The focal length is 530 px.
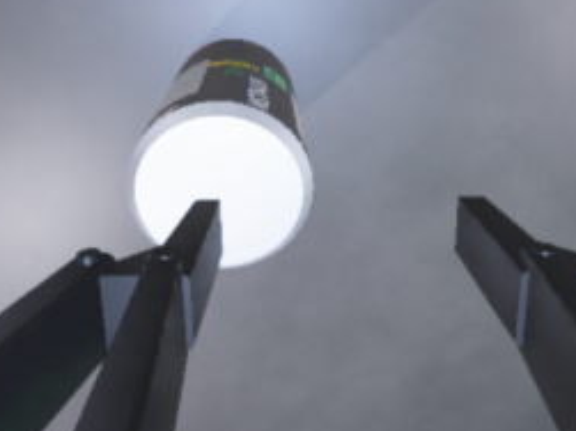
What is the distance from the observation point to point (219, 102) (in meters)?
0.175

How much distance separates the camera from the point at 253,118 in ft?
0.576

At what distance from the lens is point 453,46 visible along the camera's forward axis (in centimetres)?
28.5

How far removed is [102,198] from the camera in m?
0.321

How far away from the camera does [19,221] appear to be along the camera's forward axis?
0.326 meters

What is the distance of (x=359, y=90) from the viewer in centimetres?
29.5

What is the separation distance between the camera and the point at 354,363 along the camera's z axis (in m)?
0.395

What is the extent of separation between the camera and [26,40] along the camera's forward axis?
0.895 ft
